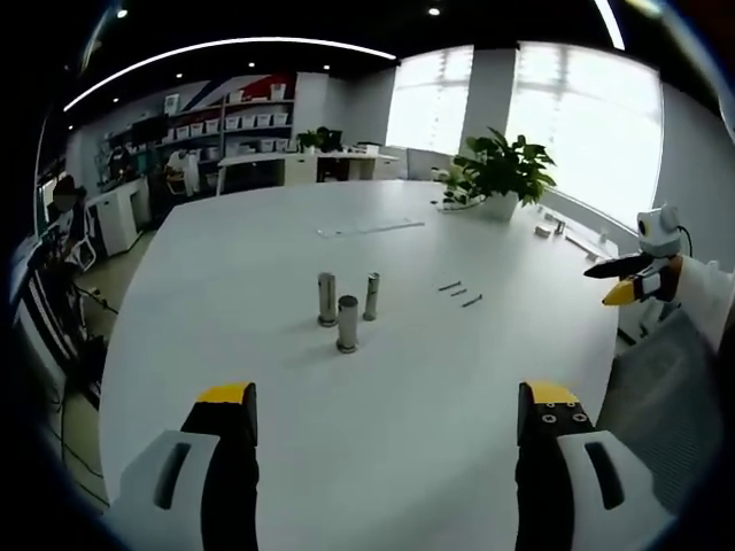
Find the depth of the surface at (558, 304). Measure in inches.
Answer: 15.3 inches
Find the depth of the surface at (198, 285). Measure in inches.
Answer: 12.4 inches
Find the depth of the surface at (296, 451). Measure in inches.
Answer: 6.1 inches
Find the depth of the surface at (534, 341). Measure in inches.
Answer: 11.8 inches
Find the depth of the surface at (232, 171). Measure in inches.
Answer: 126.4 inches
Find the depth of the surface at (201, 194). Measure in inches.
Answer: 117.8 inches
